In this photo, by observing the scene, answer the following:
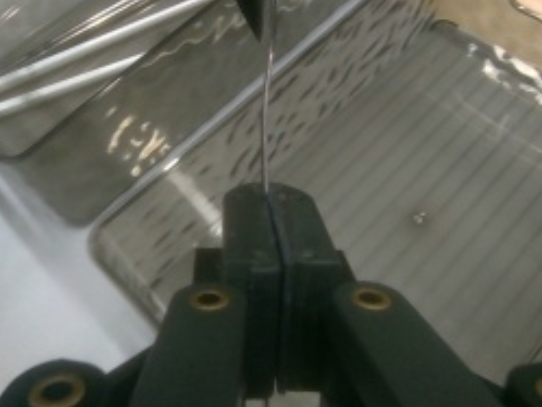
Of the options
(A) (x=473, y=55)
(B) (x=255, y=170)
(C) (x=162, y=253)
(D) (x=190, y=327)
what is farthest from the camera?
(A) (x=473, y=55)

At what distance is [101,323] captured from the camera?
0.23m

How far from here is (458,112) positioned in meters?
0.28

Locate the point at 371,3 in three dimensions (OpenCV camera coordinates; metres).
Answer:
(0.047, -0.095, 0.226)

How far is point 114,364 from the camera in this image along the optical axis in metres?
0.22

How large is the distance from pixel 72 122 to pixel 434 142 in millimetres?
192

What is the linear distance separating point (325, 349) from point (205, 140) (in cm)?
12.6

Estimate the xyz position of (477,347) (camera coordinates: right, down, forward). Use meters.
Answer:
(0.093, 0.065, 0.226)

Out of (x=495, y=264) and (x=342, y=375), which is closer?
(x=342, y=375)

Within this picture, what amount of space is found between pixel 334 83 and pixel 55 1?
209 millimetres

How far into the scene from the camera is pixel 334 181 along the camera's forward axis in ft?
0.86

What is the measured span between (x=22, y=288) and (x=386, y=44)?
0.24 metres

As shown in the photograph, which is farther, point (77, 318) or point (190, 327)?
point (77, 318)

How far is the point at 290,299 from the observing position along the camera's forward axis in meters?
0.08

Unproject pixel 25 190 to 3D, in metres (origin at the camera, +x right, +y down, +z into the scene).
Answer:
(-0.144, -0.008, 0.263)

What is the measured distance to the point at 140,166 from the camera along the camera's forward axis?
257 mm

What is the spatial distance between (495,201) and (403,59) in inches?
4.04

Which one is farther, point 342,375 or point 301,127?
point 301,127

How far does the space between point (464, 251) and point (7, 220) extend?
0.805ft

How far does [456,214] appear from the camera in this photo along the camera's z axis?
0.836 ft

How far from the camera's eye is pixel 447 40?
0.31 m

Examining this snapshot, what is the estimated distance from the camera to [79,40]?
308 mm

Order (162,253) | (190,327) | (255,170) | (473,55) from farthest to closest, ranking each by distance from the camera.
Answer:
(473,55)
(255,170)
(162,253)
(190,327)
